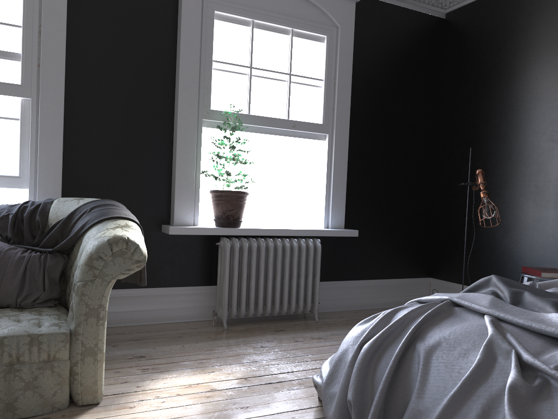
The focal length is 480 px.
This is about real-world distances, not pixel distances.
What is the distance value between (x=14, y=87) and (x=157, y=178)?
52.3 inches

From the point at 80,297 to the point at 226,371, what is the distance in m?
1.16

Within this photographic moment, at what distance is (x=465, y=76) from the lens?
18.1 feet

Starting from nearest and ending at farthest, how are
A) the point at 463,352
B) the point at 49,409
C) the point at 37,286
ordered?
the point at 463,352
the point at 49,409
the point at 37,286

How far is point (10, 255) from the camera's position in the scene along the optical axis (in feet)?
10.0

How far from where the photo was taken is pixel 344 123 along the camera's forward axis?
5106 mm

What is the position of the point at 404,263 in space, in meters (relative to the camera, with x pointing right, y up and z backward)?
(1.49, -0.53, -5.74)

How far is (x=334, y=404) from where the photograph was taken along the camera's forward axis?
2.31 m

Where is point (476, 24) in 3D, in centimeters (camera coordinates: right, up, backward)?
(221, 217, -540)

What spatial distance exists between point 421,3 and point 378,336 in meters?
4.62

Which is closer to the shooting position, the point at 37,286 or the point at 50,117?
the point at 37,286

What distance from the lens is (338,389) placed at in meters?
2.39

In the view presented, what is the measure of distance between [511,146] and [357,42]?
1961 mm

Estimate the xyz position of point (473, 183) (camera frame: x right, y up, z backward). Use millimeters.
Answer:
(1811, 336, -4492)

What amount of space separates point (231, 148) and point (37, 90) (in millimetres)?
1623

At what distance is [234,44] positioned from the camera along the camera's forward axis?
4586 mm

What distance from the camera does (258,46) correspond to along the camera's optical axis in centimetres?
469

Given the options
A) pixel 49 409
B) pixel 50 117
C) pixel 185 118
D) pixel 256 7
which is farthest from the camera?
pixel 256 7

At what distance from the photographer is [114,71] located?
4.21 m

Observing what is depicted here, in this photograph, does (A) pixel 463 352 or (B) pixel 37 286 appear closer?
(A) pixel 463 352

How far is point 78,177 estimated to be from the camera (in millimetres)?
4125

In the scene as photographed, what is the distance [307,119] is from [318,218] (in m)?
1.10

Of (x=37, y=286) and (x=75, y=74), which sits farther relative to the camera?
(x=75, y=74)
